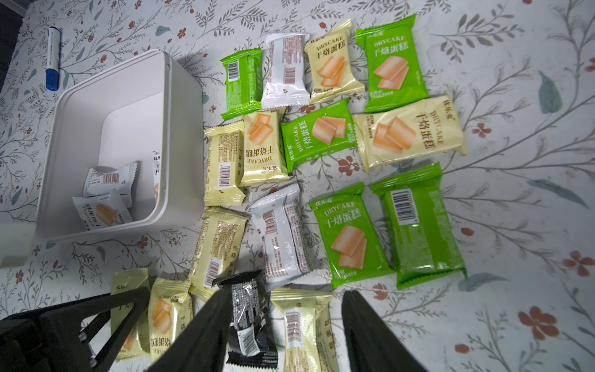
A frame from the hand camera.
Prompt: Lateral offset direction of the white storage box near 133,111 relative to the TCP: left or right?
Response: left

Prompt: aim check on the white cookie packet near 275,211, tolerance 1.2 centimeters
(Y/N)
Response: N

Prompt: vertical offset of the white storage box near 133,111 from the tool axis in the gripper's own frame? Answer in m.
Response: up 0.036 meters

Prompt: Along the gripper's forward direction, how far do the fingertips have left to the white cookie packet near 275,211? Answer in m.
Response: 0.106 meters

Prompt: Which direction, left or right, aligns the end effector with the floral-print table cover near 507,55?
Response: right

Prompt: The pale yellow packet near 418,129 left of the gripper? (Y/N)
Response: N

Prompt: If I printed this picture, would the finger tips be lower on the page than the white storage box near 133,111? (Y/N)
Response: Y

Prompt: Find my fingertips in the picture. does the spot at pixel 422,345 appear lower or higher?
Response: lower

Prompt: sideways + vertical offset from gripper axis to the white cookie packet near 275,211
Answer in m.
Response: left 0.014 meters, down 0.025 meters

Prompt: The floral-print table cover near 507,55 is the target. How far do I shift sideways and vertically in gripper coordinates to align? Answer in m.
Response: right 0.190 meters, up 0.099 meters

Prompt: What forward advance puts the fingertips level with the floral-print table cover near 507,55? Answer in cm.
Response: 14.8 centimeters

